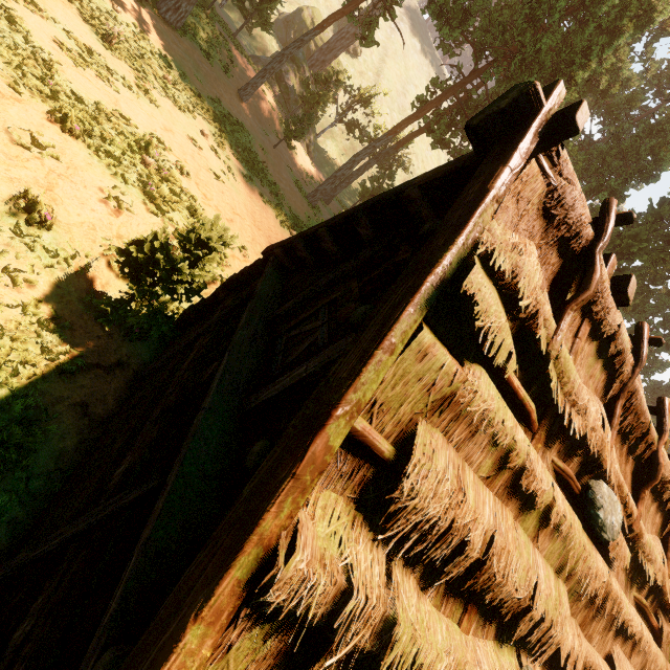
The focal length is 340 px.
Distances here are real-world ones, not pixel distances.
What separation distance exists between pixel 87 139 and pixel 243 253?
18.5 ft

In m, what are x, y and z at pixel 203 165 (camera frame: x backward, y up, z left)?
(-13.95, 7.04, 5.47)

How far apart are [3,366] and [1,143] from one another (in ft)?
15.0

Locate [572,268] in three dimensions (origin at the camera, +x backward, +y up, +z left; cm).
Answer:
(-351, 70, -249)

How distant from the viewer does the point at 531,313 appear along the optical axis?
2.85 meters

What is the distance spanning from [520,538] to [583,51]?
2894cm

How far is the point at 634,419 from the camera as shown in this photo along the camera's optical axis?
454 cm

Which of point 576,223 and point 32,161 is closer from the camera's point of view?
point 576,223

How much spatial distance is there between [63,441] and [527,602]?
6.66m

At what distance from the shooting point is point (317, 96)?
29656 mm

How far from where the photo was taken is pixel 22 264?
6.08 meters

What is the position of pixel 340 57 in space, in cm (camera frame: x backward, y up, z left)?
(-4778, 3964, -82)

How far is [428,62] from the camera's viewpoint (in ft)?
241

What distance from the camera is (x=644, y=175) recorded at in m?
32.7

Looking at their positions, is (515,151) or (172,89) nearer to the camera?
(515,151)

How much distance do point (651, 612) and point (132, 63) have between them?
22.3 metres

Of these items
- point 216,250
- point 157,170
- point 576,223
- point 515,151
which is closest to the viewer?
point 515,151

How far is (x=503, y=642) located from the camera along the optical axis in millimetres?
2941

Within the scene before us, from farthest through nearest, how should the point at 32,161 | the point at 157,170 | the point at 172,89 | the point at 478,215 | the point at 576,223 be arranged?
the point at 172,89
the point at 157,170
the point at 32,161
the point at 576,223
the point at 478,215

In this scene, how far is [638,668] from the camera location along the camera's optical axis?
4.99 metres

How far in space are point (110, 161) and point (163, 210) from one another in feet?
5.13

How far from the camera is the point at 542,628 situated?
2990 millimetres

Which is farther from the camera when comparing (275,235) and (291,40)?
(291,40)
